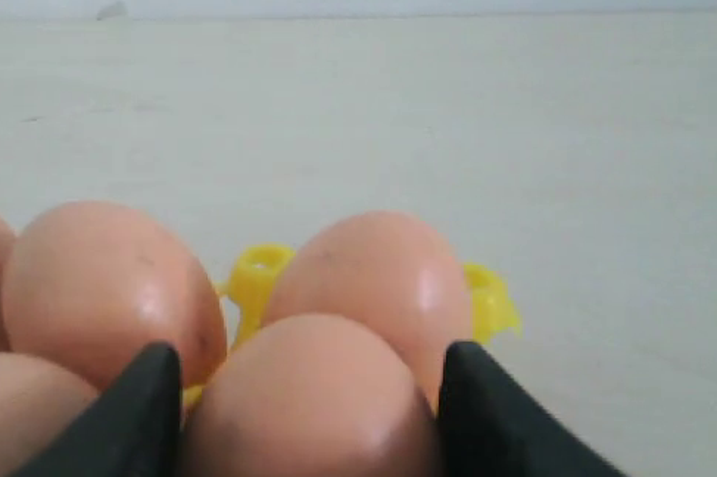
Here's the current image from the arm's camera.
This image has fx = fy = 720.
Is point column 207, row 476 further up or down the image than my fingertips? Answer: down
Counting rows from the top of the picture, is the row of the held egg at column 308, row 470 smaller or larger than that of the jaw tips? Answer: larger
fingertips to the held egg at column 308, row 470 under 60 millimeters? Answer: yes
